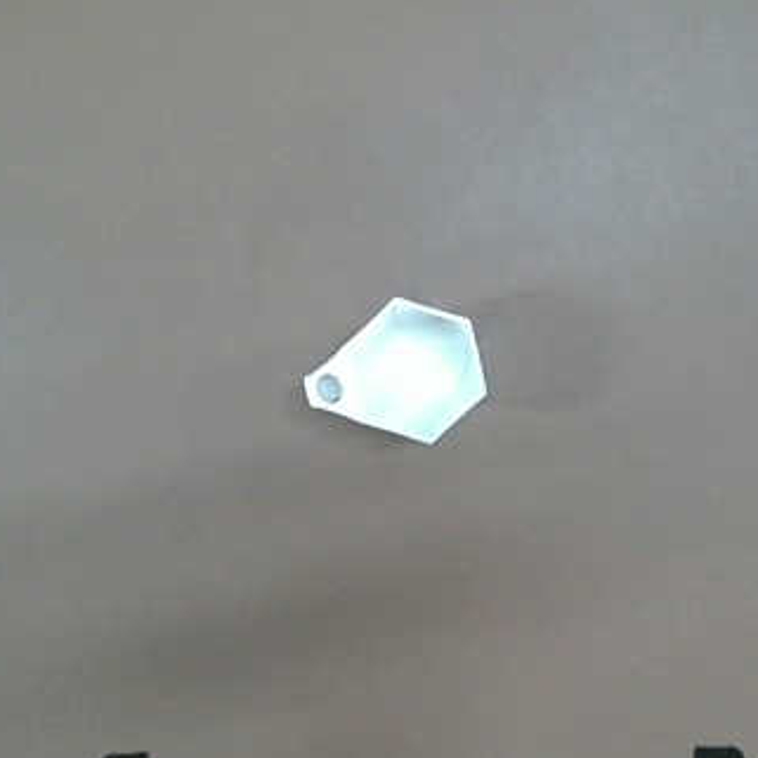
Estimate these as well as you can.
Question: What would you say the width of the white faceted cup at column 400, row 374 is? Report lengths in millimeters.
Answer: 98mm

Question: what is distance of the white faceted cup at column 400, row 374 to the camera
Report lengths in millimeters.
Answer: 599mm

